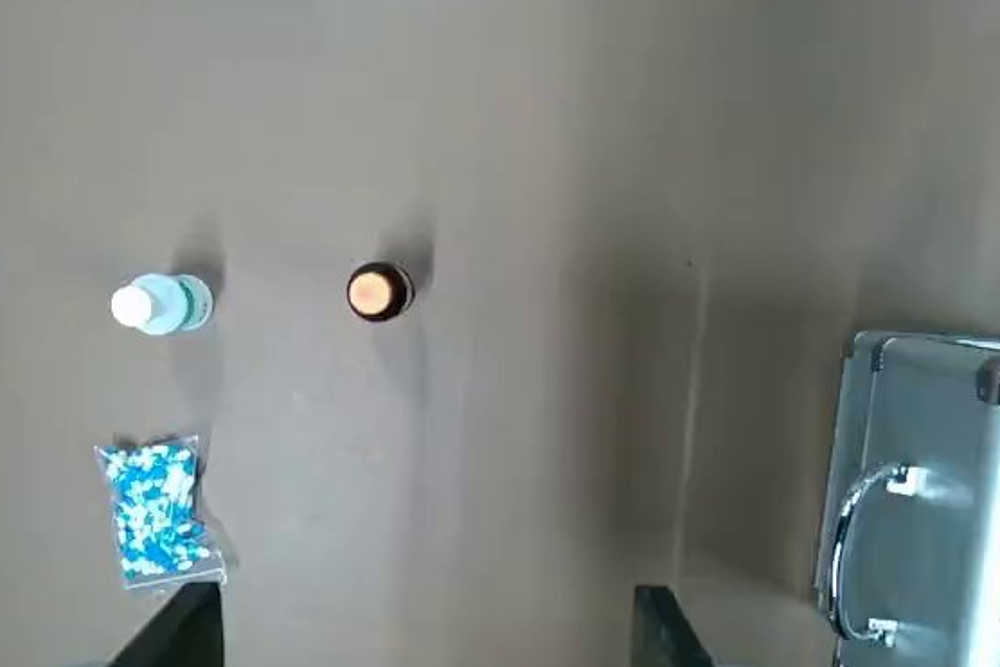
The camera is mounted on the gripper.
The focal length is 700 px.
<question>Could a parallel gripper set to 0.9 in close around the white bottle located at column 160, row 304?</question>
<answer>no</answer>
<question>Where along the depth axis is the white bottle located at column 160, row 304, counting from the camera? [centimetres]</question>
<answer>About 50.6 cm.</answer>
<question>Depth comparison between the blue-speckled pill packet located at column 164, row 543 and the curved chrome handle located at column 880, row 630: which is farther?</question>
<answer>The blue-speckled pill packet, it's more distant.</answer>
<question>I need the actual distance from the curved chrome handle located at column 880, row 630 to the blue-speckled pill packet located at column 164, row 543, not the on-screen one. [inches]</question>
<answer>~21.6 in</answer>
